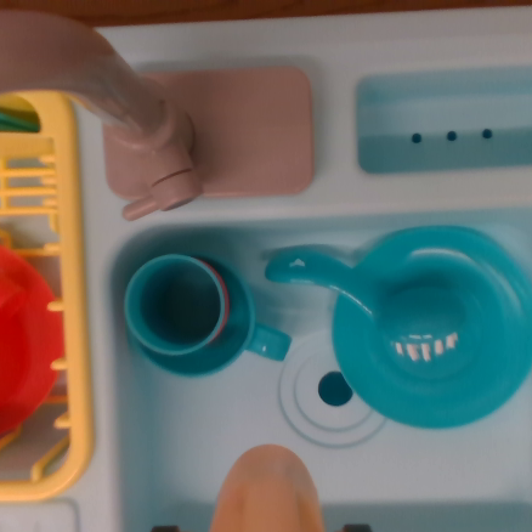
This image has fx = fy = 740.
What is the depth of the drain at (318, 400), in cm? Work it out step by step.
Physical size ≈ 3.6 cm
Edge pixels: (288, 421), (345, 382)
Size in pixels = √((345 − 288)² + (421 − 382)²) = 69 px
Distance = focal length × physical size / size in pixels = 740 × 3.6 / 69 = 38.6 cm
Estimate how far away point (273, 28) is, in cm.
31.0
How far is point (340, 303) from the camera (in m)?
0.36
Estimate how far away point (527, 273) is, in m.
0.36
